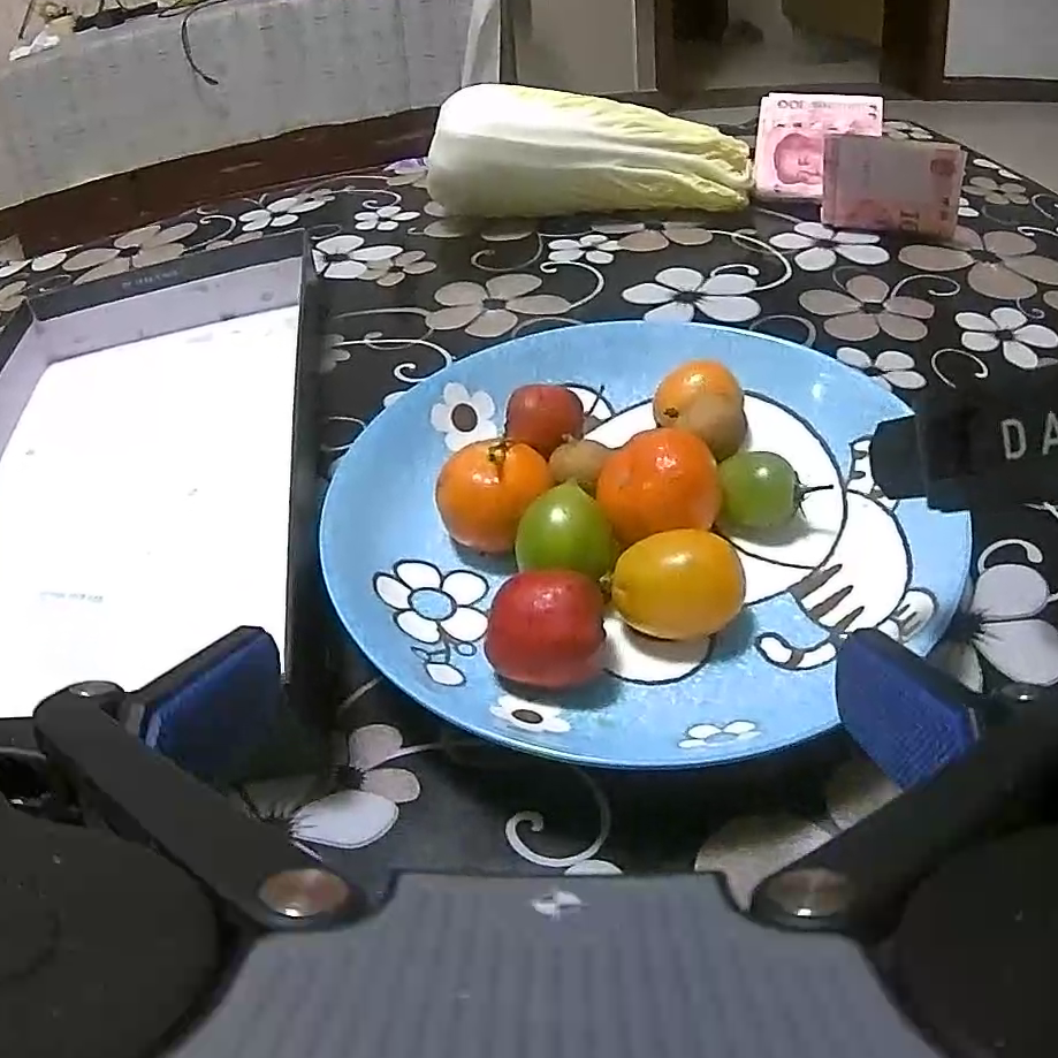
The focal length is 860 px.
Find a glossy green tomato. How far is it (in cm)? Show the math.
Location: (564, 531)
Endpoints: (521, 522), (614, 537)
Size in the image = sqrt((614 - 521)^2 + (537 - 522)^2) = 94 px
True size ≈ 2.8 cm
Depth = focal length * true size / size in the image = 860 * 2.8 / 94 = 25.6 cm
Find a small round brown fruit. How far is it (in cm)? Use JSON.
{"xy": [577, 464], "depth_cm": 29.4}
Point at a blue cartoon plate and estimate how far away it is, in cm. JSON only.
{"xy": [865, 563], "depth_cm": 26.7}
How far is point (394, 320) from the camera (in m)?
0.444
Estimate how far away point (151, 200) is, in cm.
173.8
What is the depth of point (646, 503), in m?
0.263
